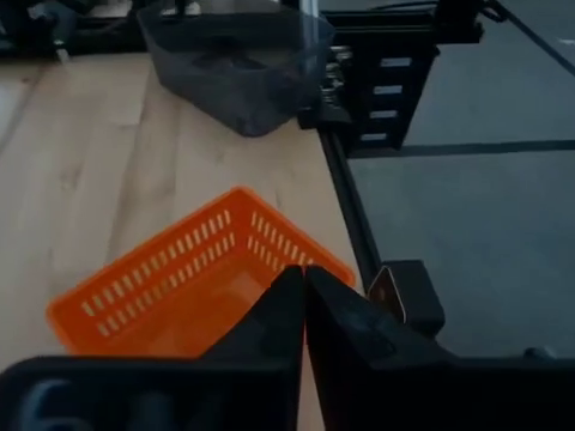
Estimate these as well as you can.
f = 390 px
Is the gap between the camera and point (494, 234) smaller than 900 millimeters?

No.

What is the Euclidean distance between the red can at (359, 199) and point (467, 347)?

I can't spot any red can.

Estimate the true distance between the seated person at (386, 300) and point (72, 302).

I don't see the seated person anywhere in the frame.

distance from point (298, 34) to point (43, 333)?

440 millimeters.

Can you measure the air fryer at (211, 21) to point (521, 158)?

The camera can't see the air fryer from here.

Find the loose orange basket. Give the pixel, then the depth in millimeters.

(187, 287), 295 millimeters

